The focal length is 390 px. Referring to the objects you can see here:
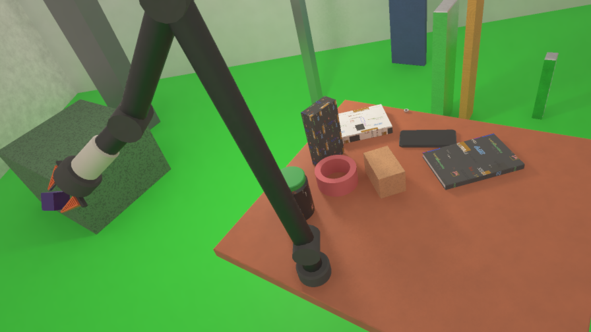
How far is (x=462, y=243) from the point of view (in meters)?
0.814

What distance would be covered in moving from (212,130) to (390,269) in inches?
88.37

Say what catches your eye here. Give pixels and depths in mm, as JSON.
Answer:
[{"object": "box", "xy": [384, 172], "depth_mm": 925}, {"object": "block", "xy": [54, 200], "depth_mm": 699}, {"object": "phone", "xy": [427, 138], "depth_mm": 1071}]

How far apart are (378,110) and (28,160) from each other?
201.3cm

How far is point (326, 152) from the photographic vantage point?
1.055 meters

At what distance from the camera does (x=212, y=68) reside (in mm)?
507

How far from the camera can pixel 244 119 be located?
1.842ft

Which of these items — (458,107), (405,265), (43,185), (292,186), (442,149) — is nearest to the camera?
(405,265)

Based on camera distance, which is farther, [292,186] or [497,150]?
[497,150]

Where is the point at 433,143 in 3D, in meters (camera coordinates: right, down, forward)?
(0.371, -0.061, 1.052)

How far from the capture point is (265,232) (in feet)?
3.111

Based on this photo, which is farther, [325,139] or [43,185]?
[43,185]

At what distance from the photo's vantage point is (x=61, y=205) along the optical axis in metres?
0.712

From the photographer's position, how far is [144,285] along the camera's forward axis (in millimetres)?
1912

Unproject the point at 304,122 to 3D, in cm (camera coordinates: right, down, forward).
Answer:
(2.3, -11.2, 100.0)

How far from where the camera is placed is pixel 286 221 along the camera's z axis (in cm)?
69.6

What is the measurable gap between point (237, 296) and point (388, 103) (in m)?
1.609

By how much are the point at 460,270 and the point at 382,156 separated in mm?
321
